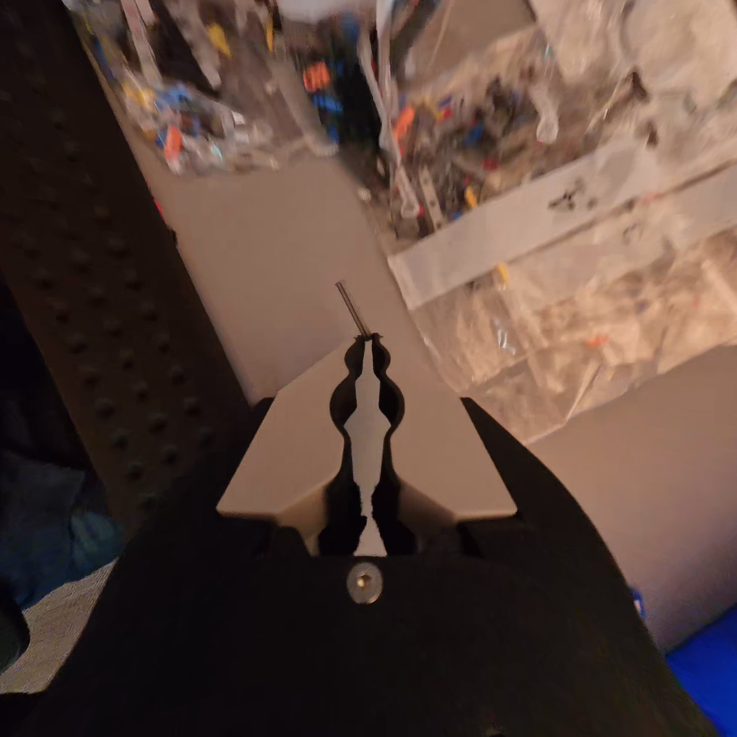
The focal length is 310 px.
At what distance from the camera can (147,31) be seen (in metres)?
0.210

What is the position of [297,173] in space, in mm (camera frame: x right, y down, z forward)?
(-52, -143, 226)

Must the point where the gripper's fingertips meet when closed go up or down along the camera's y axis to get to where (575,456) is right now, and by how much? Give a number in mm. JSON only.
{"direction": "down", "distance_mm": 82}

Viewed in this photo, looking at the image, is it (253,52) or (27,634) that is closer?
(253,52)

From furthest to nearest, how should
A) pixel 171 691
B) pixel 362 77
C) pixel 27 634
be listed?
pixel 27 634
pixel 362 77
pixel 171 691

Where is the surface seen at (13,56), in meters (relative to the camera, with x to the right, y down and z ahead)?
(-0.220, -0.193, 0.191)

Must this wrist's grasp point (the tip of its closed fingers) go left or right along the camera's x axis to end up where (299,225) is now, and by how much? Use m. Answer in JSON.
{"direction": "left", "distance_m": 0.051}

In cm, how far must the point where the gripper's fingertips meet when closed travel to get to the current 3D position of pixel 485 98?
20.5

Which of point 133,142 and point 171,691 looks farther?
point 133,142

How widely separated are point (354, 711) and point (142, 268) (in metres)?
0.234

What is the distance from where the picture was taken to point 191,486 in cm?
6.8

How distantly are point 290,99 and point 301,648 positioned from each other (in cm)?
30.0

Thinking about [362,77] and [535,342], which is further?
[535,342]

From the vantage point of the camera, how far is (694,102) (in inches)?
9.08

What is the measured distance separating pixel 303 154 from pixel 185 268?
119 millimetres

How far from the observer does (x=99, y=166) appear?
19.3cm

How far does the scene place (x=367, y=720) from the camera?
37mm

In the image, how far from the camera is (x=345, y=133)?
211 mm

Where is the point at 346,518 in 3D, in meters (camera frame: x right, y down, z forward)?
(-0.015, 0.107, 0.221)

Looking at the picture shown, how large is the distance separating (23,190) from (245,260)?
132 millimetres

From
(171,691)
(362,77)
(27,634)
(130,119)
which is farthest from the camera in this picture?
(27,634)

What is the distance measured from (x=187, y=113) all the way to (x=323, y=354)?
19.0 cm

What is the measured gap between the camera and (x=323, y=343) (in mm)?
225

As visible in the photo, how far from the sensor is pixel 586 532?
0.061 metres

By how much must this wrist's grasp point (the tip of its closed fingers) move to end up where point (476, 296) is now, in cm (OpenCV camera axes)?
(8.0, -3.9, 7.9)

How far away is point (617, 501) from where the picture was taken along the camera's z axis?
9.43 inches

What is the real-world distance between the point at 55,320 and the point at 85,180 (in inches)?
3.49
